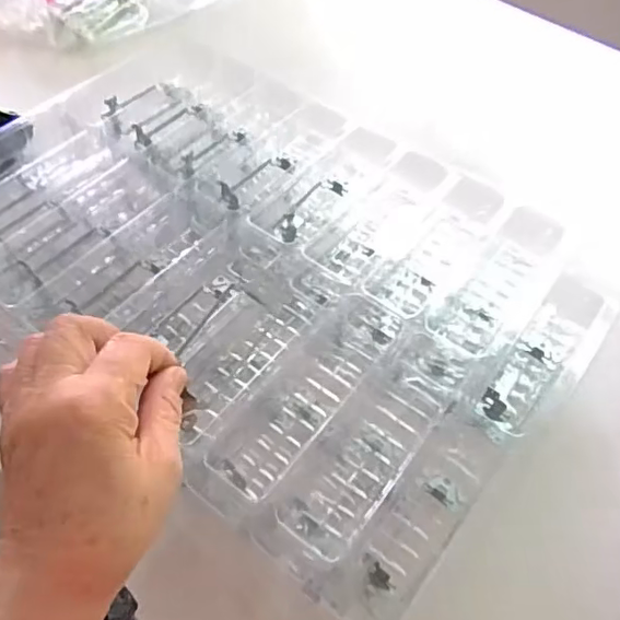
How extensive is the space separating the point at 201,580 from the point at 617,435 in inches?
13.22

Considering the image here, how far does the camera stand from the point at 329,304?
46.3 centimetres

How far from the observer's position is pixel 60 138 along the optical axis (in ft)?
1.714

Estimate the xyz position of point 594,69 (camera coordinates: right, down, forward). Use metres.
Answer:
(0.383, -0.325, 0.870)

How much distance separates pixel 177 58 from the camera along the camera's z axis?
1.943 ft

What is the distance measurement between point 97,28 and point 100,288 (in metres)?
0.468

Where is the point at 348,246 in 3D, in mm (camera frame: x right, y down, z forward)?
(30, -51, 502)

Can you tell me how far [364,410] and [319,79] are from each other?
0.638 metres

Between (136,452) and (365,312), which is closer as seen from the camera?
(136,452)

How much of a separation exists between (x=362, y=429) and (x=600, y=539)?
0.194 metres

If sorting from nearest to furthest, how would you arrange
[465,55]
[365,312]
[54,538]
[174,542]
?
[54,538], [174,542], [365,312], [465,55]

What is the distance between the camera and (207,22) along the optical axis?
81.8cm

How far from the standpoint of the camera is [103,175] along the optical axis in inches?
20.17

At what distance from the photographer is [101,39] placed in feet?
2.453

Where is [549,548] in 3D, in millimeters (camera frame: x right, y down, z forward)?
(163, 163, 436)

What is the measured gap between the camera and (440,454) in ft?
1.442

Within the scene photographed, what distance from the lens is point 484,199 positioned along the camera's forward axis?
520 mm

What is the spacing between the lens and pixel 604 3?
1.282 m

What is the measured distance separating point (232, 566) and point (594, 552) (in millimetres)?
250

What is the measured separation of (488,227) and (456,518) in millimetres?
235

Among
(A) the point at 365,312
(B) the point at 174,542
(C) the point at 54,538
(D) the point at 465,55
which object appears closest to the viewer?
(C) the point at 54,538

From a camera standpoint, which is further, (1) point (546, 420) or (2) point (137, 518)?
(1) point (546, 420)

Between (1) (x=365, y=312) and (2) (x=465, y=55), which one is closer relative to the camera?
(1) (x=365, y=312)
